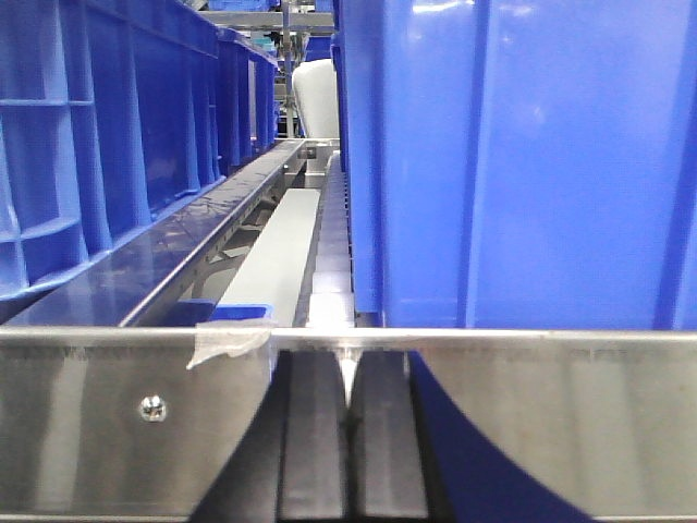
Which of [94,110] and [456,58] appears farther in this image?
[94,110]

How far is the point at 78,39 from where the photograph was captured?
0.835 feet

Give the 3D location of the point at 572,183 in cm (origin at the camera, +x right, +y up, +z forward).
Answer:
(8.0, 2.1, 19.7)

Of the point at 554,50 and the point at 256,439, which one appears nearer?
the point at 256,439

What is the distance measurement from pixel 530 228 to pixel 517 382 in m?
0.057

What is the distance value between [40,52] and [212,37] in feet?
1.084

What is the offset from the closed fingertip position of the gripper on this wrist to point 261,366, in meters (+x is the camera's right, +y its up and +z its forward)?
(-0.032, -0.015, 0.075)

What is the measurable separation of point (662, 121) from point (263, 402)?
0.173m

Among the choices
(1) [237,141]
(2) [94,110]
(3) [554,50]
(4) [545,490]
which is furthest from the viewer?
(1) [237,141]

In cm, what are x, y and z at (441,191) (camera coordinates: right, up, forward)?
(3.4, 1.9, 20.3)

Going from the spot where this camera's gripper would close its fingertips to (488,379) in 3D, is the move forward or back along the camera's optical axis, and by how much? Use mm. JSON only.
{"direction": "forward", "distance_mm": 79}

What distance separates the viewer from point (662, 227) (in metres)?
0.204

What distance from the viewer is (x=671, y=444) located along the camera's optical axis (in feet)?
0.647

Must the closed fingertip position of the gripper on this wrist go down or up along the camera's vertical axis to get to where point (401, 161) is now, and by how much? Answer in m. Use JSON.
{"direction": "up", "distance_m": 0.060}

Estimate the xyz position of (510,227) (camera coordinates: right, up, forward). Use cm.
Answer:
(6.0, 0.6, 20.2)

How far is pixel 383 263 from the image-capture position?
0.731 feet

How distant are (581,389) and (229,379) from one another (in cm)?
12.5

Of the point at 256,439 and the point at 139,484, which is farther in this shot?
the point at 139,484

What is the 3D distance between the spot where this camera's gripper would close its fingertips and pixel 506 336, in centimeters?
9.1

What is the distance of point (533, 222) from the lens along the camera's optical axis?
0.201 meters

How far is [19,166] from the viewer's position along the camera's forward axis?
0.767 ft

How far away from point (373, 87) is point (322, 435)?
153mm

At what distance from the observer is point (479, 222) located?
0.662 feet

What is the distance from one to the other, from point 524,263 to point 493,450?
0.132 m

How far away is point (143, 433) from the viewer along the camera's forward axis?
189mm

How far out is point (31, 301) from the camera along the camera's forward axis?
24.3 centimetres

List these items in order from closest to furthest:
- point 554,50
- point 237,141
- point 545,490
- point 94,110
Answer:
point 545,490 < point 554,50 < point 94,110 < point 237,141
